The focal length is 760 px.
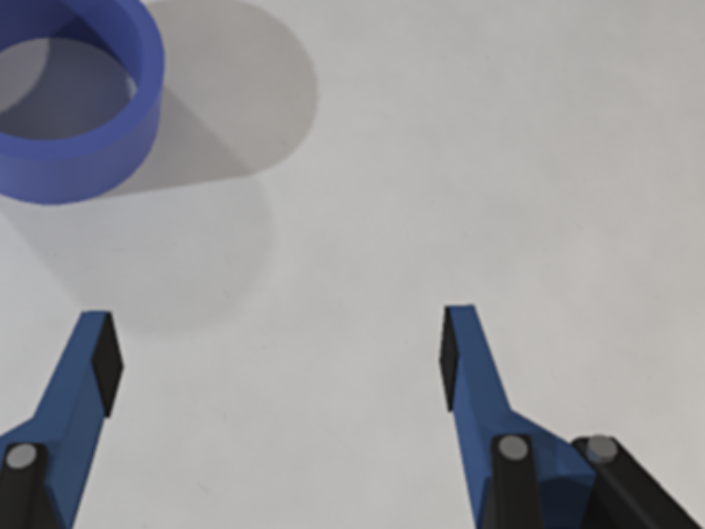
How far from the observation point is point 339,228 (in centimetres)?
35.9

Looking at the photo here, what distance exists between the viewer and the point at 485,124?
398 mm

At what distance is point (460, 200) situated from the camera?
38.1 cm

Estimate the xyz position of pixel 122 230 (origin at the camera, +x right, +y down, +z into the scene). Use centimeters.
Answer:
(-10.1, -1.5, 33.0)

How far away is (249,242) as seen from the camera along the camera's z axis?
13.56 inches

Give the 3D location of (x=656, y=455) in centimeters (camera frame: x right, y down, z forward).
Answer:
(14.1, 8.8, 37.1)

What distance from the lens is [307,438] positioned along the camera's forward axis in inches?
12.90

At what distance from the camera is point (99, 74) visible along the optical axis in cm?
34.7

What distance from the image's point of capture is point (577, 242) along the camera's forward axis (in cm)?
39.3

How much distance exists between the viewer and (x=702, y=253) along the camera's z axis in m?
0.412

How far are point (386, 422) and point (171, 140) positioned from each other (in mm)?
160

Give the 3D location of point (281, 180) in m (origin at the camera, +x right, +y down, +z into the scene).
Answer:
(-0.034, -0.040, 0.357)

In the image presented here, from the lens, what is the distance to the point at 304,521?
0.318 metres
